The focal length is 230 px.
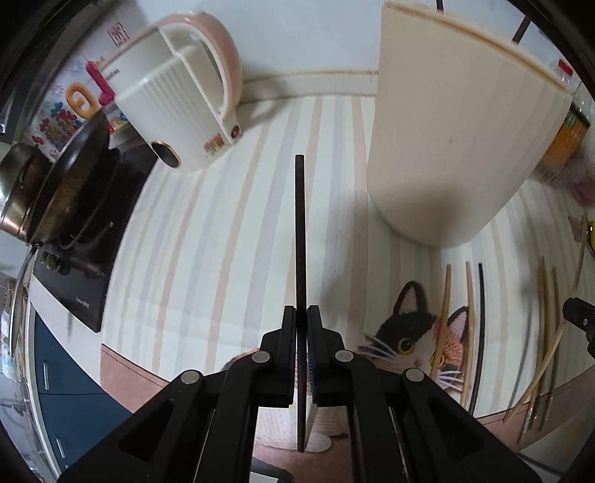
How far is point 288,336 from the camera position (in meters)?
0.093

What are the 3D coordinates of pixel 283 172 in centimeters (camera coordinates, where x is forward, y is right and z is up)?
(28.0, -1.9, 10.3)

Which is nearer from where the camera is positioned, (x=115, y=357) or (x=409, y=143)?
(x=409, y=143)

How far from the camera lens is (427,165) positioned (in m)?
0.129

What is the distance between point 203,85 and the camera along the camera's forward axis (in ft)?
0.693

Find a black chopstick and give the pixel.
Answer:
[299,230]

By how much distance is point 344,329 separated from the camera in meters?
0.204

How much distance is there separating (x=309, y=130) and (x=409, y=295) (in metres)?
0.263

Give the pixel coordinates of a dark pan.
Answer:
(70, 185)

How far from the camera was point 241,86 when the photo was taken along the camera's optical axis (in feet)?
0.747

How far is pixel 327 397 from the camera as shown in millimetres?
65

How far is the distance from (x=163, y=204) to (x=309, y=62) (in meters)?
0.334

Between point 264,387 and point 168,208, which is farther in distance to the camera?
point 168,208

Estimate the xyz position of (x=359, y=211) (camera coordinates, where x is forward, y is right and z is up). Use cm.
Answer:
(24.4, 6.8, 4.6)

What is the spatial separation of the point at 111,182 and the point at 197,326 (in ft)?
1.081

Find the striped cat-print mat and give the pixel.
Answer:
(208,237)

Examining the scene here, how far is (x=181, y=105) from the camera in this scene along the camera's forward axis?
215mm

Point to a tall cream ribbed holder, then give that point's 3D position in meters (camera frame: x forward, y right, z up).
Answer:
(457,141), at (0.096, 0.091, 0.064)

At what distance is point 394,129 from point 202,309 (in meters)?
0.254

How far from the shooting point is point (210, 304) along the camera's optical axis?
0.235m

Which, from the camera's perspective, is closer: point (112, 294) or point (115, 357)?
point (115, 357)
